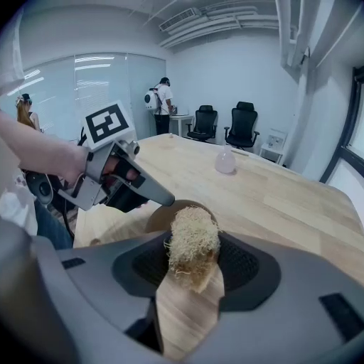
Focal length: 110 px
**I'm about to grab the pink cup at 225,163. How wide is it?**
approx. 67mm

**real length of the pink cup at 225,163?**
approx. 97mm

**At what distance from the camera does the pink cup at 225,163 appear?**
approx. 376mm

